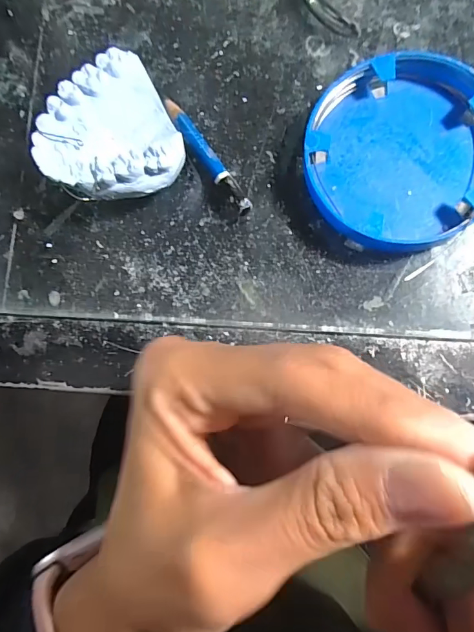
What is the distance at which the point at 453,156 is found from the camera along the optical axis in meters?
0.180

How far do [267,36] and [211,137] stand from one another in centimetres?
5.6

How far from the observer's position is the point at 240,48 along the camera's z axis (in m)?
0.201

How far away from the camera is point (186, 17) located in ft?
0.676

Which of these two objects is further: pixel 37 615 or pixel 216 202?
pixel 216 202

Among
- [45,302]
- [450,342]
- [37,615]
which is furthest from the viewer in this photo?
[45,302]

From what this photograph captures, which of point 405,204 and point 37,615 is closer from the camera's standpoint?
point 37,615

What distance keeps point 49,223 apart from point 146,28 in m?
0.107

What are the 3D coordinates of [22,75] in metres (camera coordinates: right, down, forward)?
(-0.106, -0.119, 0.211)

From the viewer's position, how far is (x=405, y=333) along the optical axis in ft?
0.586

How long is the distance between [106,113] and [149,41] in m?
0.051

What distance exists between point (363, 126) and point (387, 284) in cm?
7.0

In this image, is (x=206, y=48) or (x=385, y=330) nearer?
(x=385, y=330)

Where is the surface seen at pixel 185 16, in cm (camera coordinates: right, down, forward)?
(-2.5, -14.5, 20.6)

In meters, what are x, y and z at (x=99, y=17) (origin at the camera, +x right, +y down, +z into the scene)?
(-0.068, -0.148, 0.211)

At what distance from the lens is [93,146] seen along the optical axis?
0.612 feet

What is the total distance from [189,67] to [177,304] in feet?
0.371

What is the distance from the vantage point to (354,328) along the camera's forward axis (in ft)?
0.593

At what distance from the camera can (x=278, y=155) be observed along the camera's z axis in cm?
19.2

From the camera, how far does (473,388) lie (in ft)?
0.566

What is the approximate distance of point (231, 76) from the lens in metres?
0.199

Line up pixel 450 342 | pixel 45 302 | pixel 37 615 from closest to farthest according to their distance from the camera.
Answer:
pixel 37 615, pixel 450 342, pixel 45 302

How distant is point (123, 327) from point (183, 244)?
0.046m
